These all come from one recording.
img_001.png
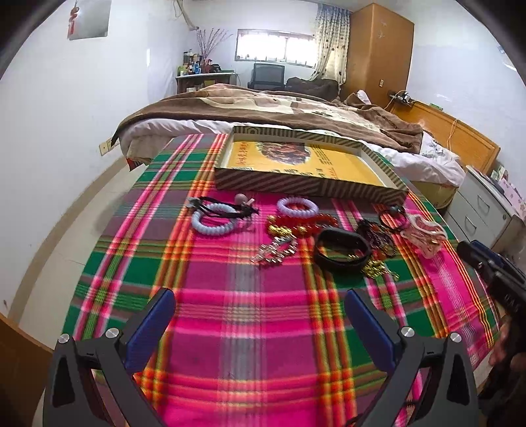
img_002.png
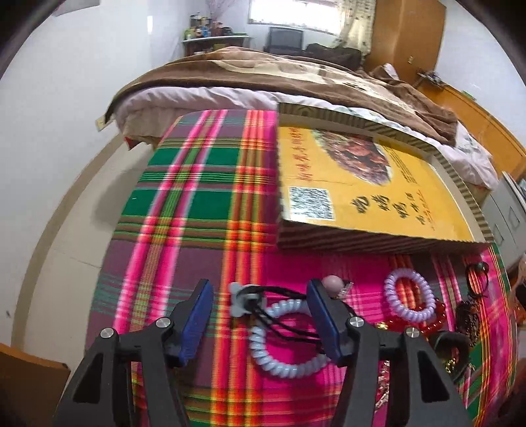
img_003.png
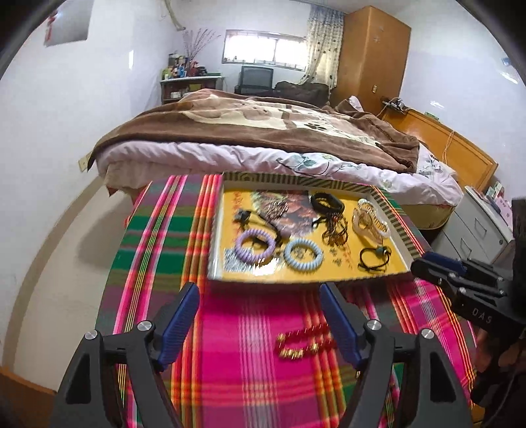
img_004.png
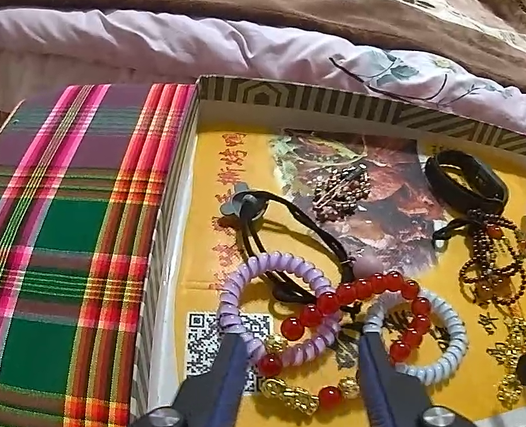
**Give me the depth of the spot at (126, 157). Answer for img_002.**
104.1 centimeters

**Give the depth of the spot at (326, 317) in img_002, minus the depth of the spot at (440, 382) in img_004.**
-8.0 centimeters

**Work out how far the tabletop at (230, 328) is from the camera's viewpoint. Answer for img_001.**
14.6 centimeters

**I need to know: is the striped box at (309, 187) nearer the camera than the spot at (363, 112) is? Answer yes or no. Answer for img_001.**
Yes

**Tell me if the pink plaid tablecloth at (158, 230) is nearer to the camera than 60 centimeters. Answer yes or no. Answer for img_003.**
Yes

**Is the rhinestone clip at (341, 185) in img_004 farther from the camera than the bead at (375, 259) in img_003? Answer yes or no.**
No

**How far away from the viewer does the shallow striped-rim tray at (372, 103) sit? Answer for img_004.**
27.0 centimeters

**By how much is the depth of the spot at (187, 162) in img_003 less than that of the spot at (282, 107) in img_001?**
41.4 centimeters

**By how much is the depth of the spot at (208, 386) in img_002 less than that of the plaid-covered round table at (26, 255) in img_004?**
8.9 centimeters

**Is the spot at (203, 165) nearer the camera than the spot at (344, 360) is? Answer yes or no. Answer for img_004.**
No

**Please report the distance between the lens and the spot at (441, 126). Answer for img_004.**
27.9 centimeters

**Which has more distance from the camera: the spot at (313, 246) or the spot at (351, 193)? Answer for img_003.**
The spot at (351, 193)

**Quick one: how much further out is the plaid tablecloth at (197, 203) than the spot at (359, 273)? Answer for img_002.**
3.0 centimeters

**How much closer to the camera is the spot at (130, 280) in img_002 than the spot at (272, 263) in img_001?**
7.0 centimeters

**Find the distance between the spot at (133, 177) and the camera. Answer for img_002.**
93.2 centimeters

